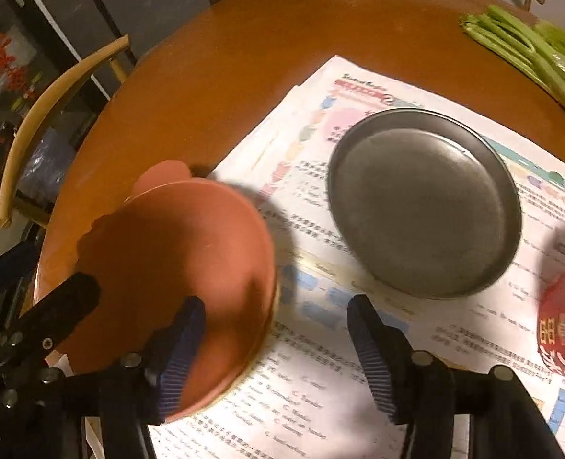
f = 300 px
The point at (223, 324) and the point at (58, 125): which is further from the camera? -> point at (58, 125)
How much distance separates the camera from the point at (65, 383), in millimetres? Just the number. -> 62
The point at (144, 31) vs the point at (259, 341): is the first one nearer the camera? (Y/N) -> N
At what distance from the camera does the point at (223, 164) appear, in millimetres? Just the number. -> 220
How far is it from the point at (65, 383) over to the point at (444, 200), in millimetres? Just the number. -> 225
